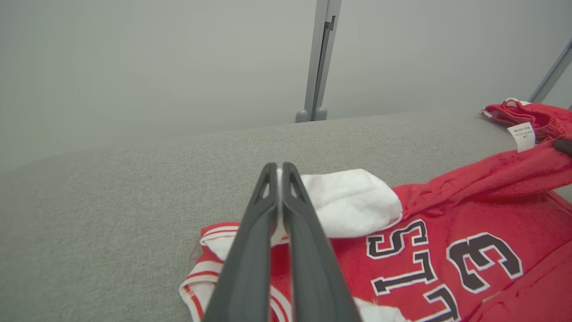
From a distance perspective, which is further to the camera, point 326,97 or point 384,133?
point 326,97

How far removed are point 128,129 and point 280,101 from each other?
0.45 metres

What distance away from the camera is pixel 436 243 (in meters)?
0.21

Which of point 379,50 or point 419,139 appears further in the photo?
point 379,50

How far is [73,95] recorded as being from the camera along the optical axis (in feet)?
1.73

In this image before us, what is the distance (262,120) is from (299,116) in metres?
0.12

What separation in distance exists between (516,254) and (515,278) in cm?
2.9

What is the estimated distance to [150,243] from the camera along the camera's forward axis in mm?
207

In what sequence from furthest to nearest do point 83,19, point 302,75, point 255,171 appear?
1. point 302,75
2. point 83,19
3. point 255,171

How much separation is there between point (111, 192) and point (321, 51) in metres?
0.59

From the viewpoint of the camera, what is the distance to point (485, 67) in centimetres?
80.8

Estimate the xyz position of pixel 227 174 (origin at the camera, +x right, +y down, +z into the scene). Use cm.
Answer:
(-7.6, 2.8, 28.6)

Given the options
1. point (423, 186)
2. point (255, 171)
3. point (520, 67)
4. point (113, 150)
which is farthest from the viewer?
point (520, 67)

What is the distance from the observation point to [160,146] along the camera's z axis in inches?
13.37

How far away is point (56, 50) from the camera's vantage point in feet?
1.51

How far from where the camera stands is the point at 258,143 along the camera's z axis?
34.8 cm

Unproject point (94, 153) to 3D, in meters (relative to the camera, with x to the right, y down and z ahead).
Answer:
(-0.299, 0.000, 0.333)

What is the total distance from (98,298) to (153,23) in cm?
53.4

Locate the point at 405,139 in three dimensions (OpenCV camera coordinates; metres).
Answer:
(0.199, -0.023, 0.360)

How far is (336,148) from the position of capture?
1.100 feet

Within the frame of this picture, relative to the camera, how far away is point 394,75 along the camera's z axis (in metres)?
0.74

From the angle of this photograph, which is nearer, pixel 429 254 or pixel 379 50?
pixel 429 254

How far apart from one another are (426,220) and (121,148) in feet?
1.42
